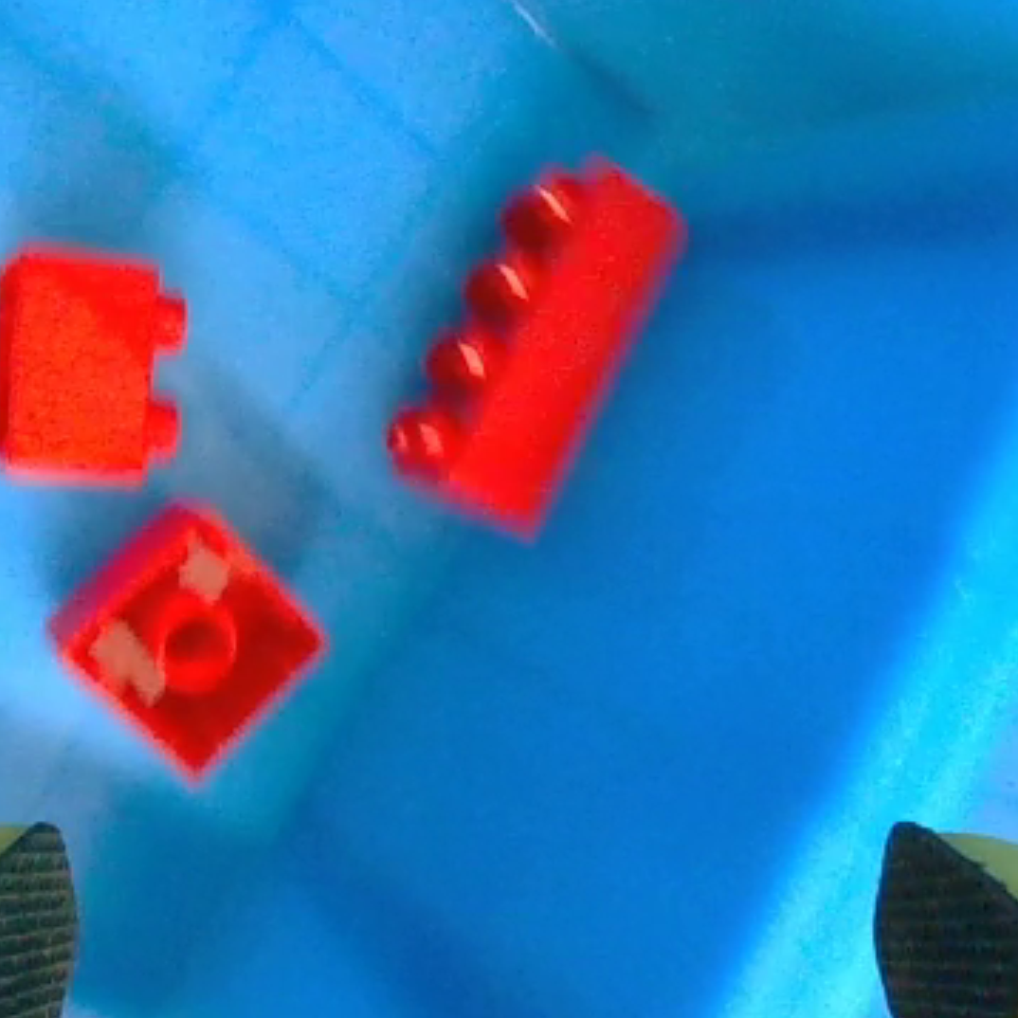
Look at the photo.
Input: If you faced the camera, which of your ears, right or left, would be farther from the red lego near x=186, y=629?
A) right
B) left
Output: B) left
Input: Which way should the camera turn, left or right, for the red lego near x=186, y=629 to leave the frame before whatever is at the centre of the current view does?
A) left
B) right
Output: B) right
